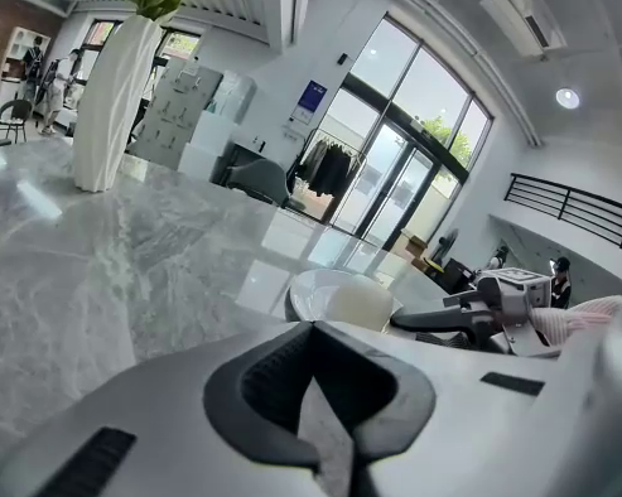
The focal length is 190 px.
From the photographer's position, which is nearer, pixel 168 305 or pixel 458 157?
pixel 168 305

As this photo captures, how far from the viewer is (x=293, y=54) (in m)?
2.04

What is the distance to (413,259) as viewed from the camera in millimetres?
3273

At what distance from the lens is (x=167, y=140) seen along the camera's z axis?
6.647 feet

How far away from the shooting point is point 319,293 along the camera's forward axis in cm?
24.9

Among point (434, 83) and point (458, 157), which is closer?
point (434, 83)

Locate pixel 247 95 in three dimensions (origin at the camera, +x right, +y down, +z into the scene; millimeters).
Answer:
(-871, -2087, 2068)

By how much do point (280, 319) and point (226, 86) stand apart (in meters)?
3.03

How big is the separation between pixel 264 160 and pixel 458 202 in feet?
14.06

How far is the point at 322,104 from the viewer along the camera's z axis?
2453 millimetres

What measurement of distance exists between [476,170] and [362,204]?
283.0cm

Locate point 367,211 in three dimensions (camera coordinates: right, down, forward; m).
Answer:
(1.118, -0.723, 3.617)

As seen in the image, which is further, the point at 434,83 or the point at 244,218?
the point at 434,83

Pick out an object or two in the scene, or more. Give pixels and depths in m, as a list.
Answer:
- plate [313,293]: 0.242 m

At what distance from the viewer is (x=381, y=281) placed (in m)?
0.41

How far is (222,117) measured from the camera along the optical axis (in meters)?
1.99

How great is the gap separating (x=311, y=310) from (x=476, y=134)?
5.48 meters

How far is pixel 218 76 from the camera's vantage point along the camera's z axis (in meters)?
1.79
